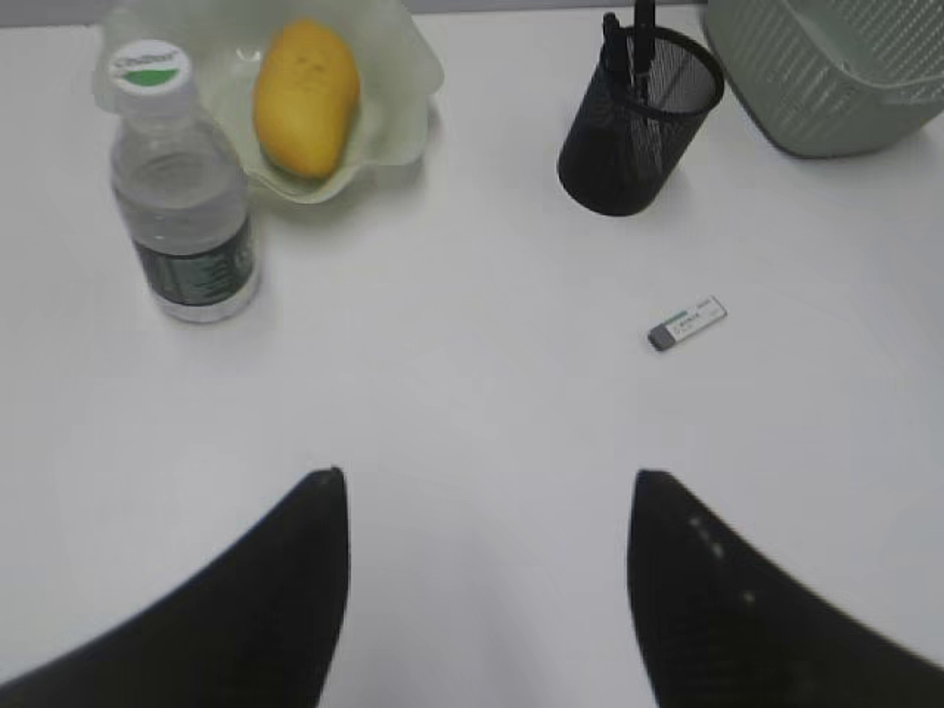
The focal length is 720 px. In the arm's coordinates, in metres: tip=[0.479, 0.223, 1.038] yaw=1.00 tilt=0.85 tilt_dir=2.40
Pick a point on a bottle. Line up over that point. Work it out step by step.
Bottle: at (179, 177)
Going straight down, the gripper lands at: (373, 639)
Offset right in the picture ≈ -0.104 m
Offset up in the picture ≈ 0.175 m
Picture right, in the arm's axes = (cos(yaw), sin(yaw)) = (cos(1.00), sin(1.00)) = (0.540, 0.841)
Picture up, in the arm's axes = (-sin(yaw), cos(yaw)) = (-0.841, 0.540)
Move = offset right · picture right + offset up · picture up = -0.104 · (0.540, 0.841) + 0.175 · (-0.841, 0.540) = (-0.203, 0.007) m
New position = tip + move = (0.479, 0.223) + (-0.203, 0.007) = (0.276, 0.230) m
Length of the move = √((-0.203)² + 0.007²) = 0.203 m
Already lined up (within 0.02 m)? 0.203 ≥ 0.02, so no
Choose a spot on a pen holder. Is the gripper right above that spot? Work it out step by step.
Pen holder: at (637, 121)
Going straight down, the gripper lands at: (373, 639)
Offset right in the picture ≈ 0.134 m
Offset up in the picture ≈ 0.287 m
Picture right, in the arm's axes = (cos(yaw), sin(yaw)) = (cos(1.00), sin(1.00)) = (0.540, 0.841)
Picture up, in the arm's axes = (-sin(yaw), cos(yaw)) = (-0.841, 0.540)
Move = offset right · picture right + offset up · picture up = 0.134 · (0.540, 0.841) + 0.287 · (-0.841, 0.540) = (-0.169, 0.268) m
New position = tip + move = (0.479, 0.223) + (-0.169, 0.268) = (0.310, 0.491) m
Length of the move = √((-0.169)² + 0.268²) = 0.317 m
Lined up (within 0.02 m)? 0.317 ≥ 0.02, so no
